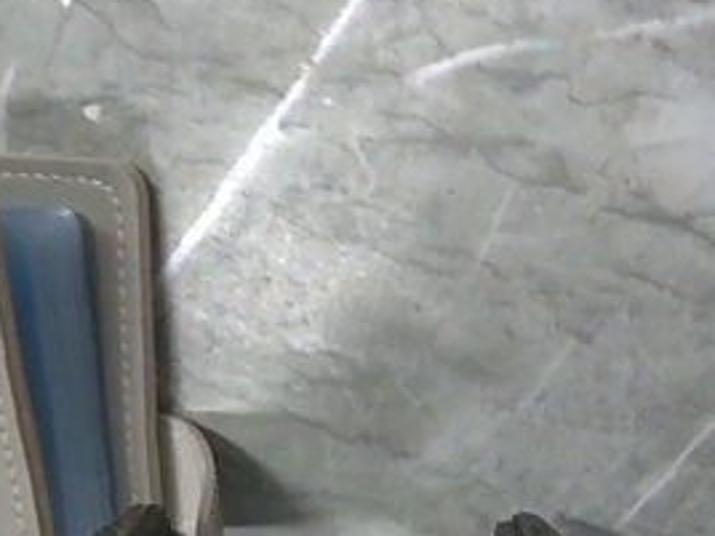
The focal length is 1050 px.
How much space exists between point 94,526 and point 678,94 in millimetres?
111

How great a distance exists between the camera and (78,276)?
161 millimetres

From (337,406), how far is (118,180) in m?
0.048

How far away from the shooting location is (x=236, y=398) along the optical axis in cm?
16.9

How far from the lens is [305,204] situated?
0.513 ft

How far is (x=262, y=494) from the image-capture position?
0.566 ft

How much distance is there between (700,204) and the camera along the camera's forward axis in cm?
13.8

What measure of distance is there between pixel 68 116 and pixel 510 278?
7.2cm

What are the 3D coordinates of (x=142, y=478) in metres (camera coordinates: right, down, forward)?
(-0.036, 0.035, 0.172)

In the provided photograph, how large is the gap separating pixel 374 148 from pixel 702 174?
0.146 ft

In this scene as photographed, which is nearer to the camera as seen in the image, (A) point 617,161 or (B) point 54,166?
(A) point 617,161

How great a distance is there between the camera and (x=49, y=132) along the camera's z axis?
16.7cm

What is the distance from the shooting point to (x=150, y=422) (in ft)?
0.559

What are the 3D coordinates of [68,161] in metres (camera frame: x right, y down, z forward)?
(-0.044, -0.016, 0.163)

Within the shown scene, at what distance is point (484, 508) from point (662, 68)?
0.228 ft

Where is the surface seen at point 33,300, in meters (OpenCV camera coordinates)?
(-0.048, 0.005, 0.155)

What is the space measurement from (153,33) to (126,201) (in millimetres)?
24

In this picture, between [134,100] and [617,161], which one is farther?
[134,100]

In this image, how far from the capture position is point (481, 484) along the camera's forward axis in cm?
15.9

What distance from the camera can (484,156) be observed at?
14.6 centimetres
